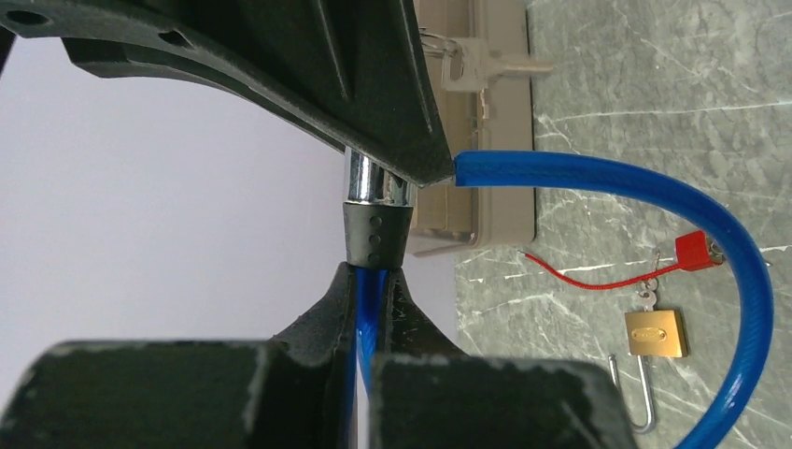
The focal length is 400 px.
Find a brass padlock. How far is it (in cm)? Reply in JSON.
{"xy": [656, 327], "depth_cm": 40.9}
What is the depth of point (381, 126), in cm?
11.9
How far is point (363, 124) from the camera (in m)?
0.118
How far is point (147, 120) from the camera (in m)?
0.650
